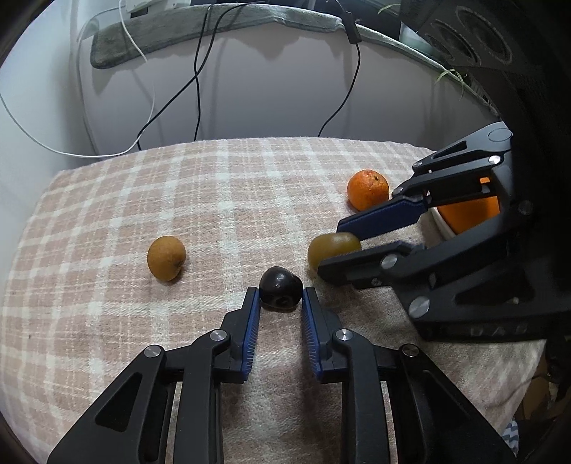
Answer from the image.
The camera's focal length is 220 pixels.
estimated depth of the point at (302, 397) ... 9.0 centimeters
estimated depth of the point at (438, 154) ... 10.4 centimeters
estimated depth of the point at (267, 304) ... 12.4 centimeters
